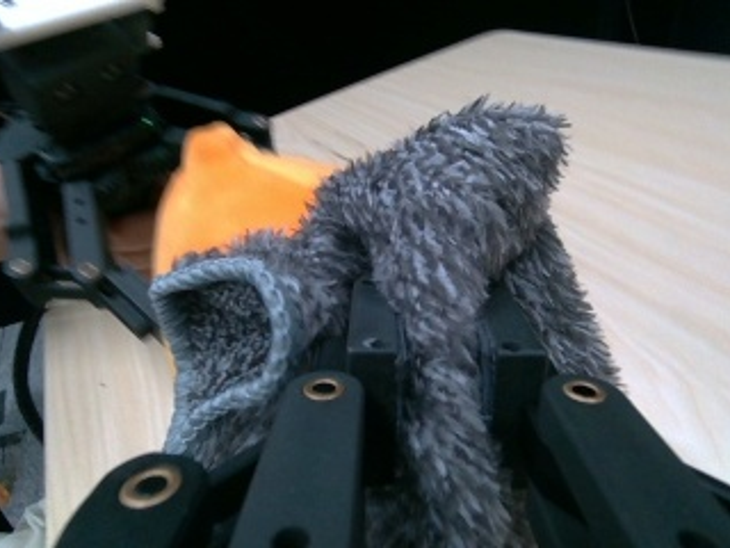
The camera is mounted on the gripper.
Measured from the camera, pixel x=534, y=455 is 2.9 in away.
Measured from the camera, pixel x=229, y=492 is 2.7 in away.
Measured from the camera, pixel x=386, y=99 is 21.7 in away.
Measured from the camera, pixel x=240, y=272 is 3.6 in away.
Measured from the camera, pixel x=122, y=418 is 10.1 in away.
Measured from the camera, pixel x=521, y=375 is 2.9 in away.
